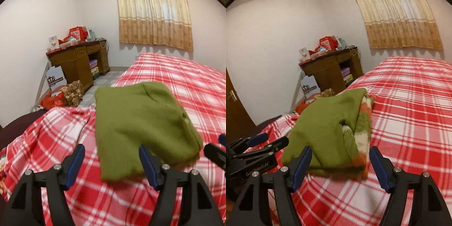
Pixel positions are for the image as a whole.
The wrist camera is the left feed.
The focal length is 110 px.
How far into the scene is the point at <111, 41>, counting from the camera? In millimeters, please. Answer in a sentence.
The point at <111, 41> lies at roughly 1836 mm from the camera.
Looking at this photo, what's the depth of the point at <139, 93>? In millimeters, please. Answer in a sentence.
Looking through the camera, the point at <139, 93> is about 265 mm away.
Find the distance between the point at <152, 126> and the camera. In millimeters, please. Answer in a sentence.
In camera coordinates, the point at <152, 126> has a depth of 170 mm.
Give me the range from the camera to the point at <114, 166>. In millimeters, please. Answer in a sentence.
In this image, the depth of the point at <114, 166> is roughly 135 mm.
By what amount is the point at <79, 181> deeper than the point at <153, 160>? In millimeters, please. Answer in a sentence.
Behind the point at <153, 160>, at a greater camera distance, sits the point at <79, 181>, by 53 mm.
